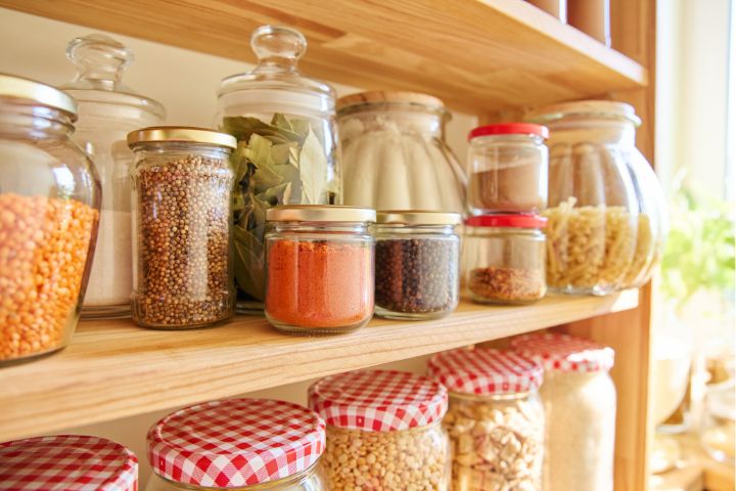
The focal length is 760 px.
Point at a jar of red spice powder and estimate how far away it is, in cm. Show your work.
Position in the image: (319, 268)
Opposite edges: (318, 333), (320, 206)
Size in the image = √((320 − 318)² + (333 − 206)²) = 127 px
True size ≈ 8.7 cm
Depth = focal length × true size / size in the image = 760 × 8.7 / 127 = 52.1 cm
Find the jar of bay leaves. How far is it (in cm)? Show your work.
Position in the image: (275, 146)
Opposite edges: (259, 308), (287, 28)
Size in the image = √((287 − 259)² + (308 − 28)²) = 281 px
True size ≈ 22.3 cm
Depth = focal length × true size / size in the image = 760 × 22.3 / 281 = 60.3 cm
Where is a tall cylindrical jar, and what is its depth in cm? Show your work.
Position in the image: (110, 161)
Opposite edges: (104, 36), (115, 316)
Size in the image = √((115 − 104)² + (316 − 36)²) = 280 px
True size ≈ 20.7 cm
Depth = focal length × true size / size in the image = 760 × 20.7 / 280 = 56.2 cm
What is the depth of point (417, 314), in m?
0.583
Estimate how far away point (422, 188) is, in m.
0.696
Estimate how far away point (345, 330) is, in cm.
52.6
